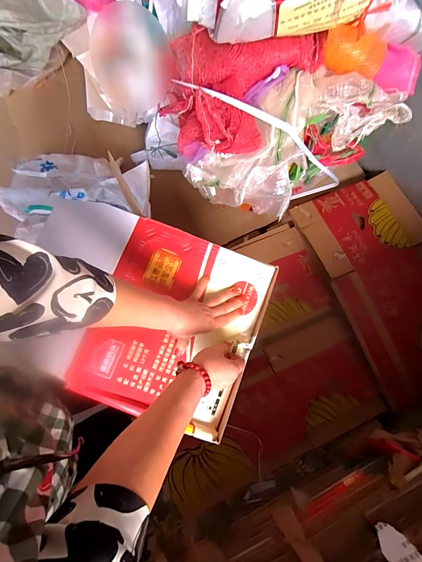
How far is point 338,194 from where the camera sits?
98.1 cm

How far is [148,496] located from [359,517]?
0.56m

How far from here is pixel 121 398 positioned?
475mm

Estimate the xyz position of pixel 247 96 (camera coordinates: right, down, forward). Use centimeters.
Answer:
(7.9, -39.8, 59.9)

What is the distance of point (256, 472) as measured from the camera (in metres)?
0.87

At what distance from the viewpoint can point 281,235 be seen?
99.5 cm

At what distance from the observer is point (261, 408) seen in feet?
3.09

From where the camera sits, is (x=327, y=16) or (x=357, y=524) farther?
(x=357, y=524)

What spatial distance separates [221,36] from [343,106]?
28.6 cm

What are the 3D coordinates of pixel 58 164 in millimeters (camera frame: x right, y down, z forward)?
(-545, -417, 992)

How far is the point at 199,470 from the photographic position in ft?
2.84

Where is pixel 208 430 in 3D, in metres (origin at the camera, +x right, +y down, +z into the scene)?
(-0.005, 0.256, 0.477)

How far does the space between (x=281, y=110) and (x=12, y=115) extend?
1.35 m

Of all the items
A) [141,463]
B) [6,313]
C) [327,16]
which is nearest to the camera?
[6,313]

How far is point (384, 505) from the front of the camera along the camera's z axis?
579mm

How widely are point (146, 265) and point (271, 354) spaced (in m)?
0.62

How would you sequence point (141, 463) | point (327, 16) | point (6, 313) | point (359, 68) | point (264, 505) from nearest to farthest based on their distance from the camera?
1. point (6, 313)
2. point (141, 463)
3. point (327, 16)
4. point (359, 68)
5. point (264, 505)

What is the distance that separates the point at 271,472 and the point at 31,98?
1.73 m

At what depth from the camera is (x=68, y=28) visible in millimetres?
965

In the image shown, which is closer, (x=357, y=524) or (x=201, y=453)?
(x=357, y=524)

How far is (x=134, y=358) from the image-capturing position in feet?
1.59

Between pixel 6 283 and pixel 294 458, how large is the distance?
0.98m

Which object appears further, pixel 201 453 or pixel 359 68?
pixel 201 453
